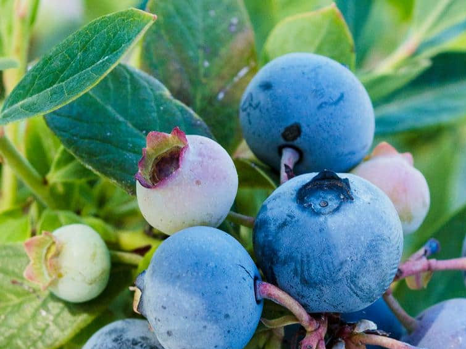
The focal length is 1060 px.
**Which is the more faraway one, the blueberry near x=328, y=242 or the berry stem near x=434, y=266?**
The berry stem is the farther one.

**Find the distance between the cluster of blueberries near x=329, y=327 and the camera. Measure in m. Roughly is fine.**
It's roughly 0.12 m from the lens.

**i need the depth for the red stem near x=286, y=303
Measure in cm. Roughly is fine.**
It's 11 cm away.

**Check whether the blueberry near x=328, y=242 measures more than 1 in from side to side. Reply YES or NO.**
NO

